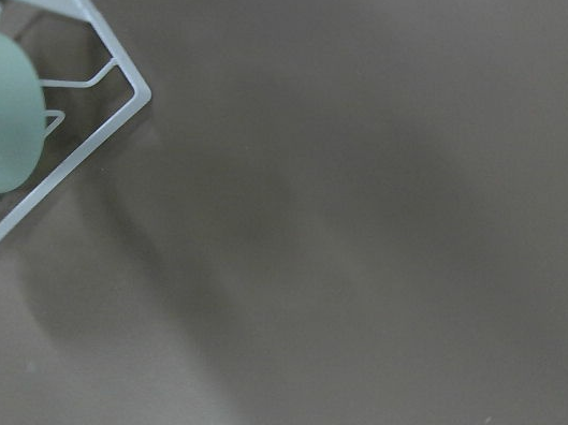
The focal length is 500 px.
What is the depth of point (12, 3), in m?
0.324
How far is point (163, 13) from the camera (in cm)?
29.5
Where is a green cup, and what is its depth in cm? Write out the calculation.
Pixel: (12, 97)
Edges: (12, 42), (12, 189)
Apparent size = 189 − 42 = 147 px
True size ≈ 6.5 cm
Depth = focal length × true size / apparent size = 500 × 6.5 / 147 = 22.1 cm
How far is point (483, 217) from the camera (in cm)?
25.8
